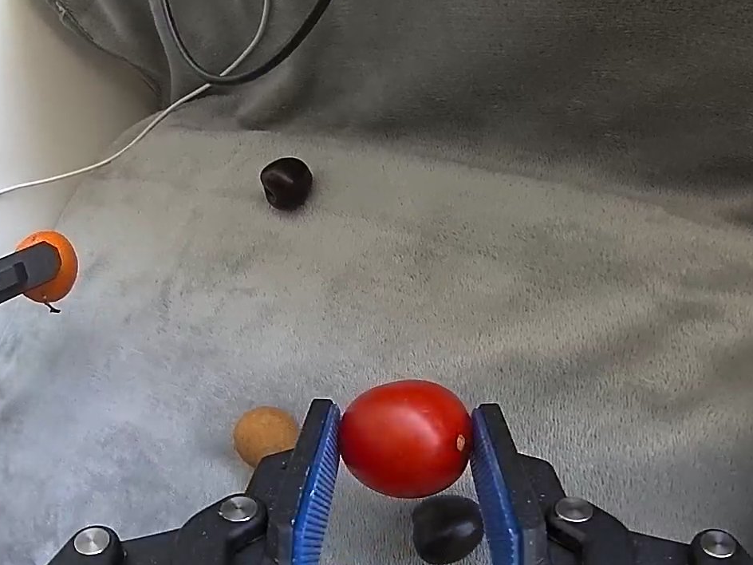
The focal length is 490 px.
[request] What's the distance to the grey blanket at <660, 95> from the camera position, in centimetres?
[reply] 16.1 centimetres
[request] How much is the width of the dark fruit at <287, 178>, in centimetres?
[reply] 2.3 centimetres
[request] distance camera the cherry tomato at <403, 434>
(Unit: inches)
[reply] 4.2 inches
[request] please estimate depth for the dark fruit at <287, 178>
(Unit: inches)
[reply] 8.5 inches
